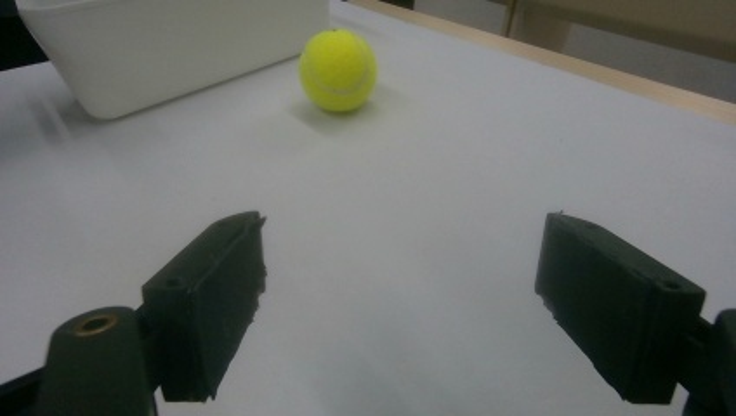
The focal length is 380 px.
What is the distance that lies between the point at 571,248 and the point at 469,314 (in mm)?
117

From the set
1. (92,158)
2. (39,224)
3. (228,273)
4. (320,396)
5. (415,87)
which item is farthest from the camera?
(415,87)

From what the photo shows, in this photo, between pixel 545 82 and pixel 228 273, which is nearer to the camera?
pixel 228 273

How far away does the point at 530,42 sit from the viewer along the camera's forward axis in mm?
1820

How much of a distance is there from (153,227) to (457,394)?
0.203 meters

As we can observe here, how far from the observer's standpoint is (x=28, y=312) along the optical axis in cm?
19.7

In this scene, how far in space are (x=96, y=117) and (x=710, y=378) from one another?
1.329ft

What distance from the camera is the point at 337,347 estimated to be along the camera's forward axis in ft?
0.592

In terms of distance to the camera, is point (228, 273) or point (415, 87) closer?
point (228, 273)

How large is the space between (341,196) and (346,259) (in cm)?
5.4

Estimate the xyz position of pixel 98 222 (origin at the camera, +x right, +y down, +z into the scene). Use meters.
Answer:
(-0.175, 0.010, 0.243)

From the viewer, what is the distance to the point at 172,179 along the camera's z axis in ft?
0.898

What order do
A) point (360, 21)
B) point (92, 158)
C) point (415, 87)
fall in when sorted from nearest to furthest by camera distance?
point (92, 158)
point (415, 87)
point (360, 21)

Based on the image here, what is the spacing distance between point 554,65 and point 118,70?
0.449 m

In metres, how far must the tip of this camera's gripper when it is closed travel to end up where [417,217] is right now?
0.131

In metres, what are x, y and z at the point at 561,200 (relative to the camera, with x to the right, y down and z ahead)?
(0.129, -0.005, 0.249)

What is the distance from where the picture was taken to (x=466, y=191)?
0.258 m

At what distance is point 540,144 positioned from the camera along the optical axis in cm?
29.5

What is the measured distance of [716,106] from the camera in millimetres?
355

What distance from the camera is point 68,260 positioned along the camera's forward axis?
22.1cm

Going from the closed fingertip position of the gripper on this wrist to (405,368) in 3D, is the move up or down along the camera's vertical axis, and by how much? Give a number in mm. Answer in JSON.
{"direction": "down", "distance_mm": 67}

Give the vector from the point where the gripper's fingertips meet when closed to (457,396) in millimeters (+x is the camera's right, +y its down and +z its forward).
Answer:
(30, 76, 51)

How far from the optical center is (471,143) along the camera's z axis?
0.299 metres

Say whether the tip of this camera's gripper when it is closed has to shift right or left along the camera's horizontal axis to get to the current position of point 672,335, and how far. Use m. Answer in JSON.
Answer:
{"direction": "right", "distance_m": 0.043}

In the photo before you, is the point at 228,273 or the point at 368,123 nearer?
the point at 228,273

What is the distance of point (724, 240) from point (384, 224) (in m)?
0.202

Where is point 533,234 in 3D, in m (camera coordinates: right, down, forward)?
(0.101, 0.017, 0.229)
